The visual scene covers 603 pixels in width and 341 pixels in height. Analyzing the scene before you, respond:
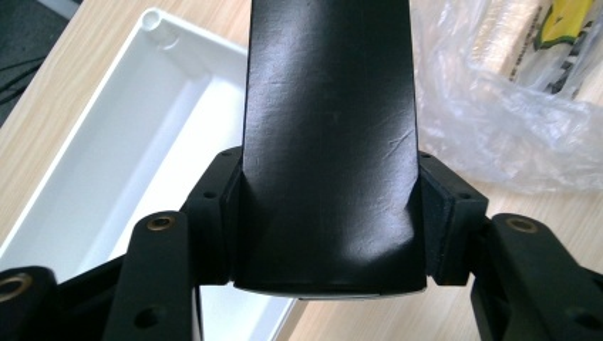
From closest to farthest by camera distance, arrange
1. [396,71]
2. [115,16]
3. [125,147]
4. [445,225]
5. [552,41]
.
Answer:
[445,225], [396,71], [552,41], [125,147], [115,16]

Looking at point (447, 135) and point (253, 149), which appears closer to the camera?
point (253, 149)

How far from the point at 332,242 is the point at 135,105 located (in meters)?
0.25

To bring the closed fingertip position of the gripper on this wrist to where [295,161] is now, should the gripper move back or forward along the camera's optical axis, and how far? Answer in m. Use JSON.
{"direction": "back", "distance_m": 0.018}

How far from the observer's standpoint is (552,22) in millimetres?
244

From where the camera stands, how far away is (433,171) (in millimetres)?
91

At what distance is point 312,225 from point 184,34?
0.23 metres

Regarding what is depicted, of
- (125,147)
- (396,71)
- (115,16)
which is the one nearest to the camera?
(396,71)

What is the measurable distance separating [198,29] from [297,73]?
0.17 metres

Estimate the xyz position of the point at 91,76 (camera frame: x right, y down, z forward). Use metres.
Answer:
(-0.233, -0.105, 0.339)

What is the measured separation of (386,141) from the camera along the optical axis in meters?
0.10

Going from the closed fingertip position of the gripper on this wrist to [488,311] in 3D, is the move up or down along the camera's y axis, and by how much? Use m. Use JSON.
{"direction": "down", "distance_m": 0.025}

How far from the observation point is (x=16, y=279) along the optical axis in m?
0.06

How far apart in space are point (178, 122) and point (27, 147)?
18.0 cm

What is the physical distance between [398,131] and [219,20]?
11.56 inches

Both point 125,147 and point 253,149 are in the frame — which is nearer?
point 253,149

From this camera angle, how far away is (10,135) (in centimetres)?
34.2

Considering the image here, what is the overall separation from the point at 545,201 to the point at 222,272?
0.28m

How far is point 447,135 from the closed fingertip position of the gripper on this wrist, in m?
0.18

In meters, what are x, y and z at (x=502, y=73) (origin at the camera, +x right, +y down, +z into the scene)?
(0.177, -0.086, 0.270)

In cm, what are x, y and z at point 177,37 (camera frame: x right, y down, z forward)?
(-10.5, -11.2, 25.9)

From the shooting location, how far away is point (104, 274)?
6.9 centimetres

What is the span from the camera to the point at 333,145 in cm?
9.6

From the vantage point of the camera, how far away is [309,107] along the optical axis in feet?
0.33

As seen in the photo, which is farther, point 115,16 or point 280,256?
point 115,16

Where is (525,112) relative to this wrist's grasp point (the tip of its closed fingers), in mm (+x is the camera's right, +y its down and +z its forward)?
(137, -45, 87)

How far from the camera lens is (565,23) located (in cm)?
23.2
